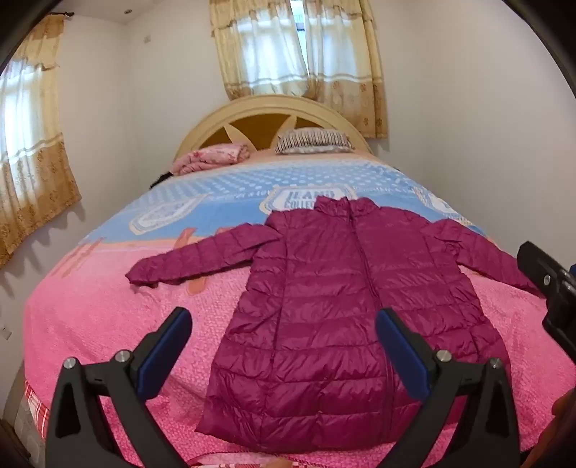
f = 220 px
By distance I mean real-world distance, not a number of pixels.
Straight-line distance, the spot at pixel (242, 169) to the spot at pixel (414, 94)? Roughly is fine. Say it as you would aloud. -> One hundred eighty-five centimetres.
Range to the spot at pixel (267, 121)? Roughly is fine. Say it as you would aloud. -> One hundred seventy-two centimetres.
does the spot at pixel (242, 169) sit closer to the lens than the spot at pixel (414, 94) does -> Yes.
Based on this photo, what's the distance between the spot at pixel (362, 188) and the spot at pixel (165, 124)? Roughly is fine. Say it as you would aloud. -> Two hundred six centimetres.
